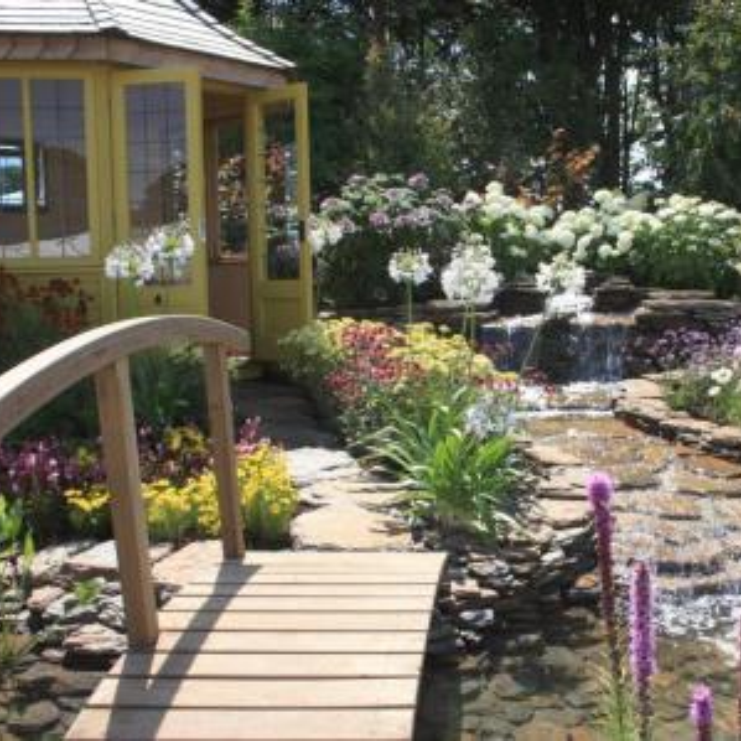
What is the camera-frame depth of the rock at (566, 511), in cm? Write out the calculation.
Opposite edges: (537, 512), (589, 514)
Real size across the line of sight ≈ 27.2 cm
Apparent size = √((589 − 537)² + (514 − 512)²) = 52 px
Focal length ≈ 1170 px
Distance from the camera = focal length × real size ÷ apparent size = 1170 × 27.2 ÷ 52 = 612.0 cm
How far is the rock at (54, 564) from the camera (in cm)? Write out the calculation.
Opposite edges: (32, 585), (80, 540)
Real size across the line of sight ≈ 28.2 cm
Apparent size = √((80 − 32)² + (585 − 540)²) = 66 px
Distance from the camera = focal length × real size ÷ apparent size = 1170 × 28.2 ÷ 66 = 499.9 cm
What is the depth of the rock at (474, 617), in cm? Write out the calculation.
Opposite edges: (458, 617), (494, 615)
Real size across the line of sight ≈ 15.8 cm
Apparent size = √((494 − 458)² + (617 − 615)²) = 36 px
Distance from the camera = focal length × real size ÷ apparent size = 1170 × 15.8 ÷ 36 = 513.5 cm
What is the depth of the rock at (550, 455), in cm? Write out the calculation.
Opposite edges: (526, 451), (582, 462)
Real size across the line of sight ≈ 34.5 cm
Apparent size = √((582 − 526)² + (462 − 451)²) = 57 px
Distance from the camera = focal length × real size ÷ apparent size = 1170 × 34.5 ÷ 57 = 708.2 cm
